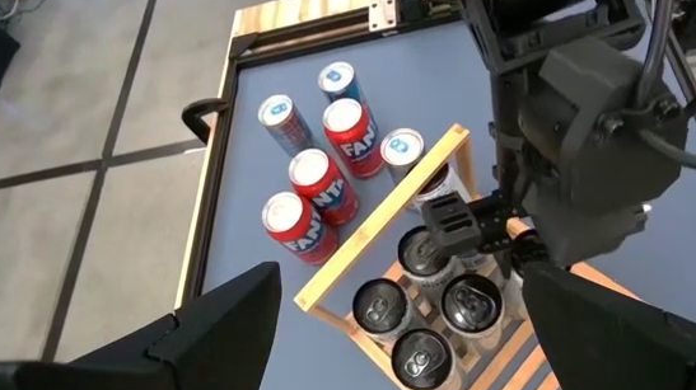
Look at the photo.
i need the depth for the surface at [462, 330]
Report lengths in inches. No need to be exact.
14in

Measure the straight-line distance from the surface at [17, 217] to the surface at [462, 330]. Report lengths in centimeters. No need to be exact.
254cm

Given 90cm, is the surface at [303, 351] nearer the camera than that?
yes

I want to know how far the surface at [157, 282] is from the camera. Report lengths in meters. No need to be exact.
1.68m

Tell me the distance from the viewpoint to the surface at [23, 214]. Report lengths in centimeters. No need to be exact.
215cm

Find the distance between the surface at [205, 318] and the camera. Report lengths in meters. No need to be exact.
0.07m

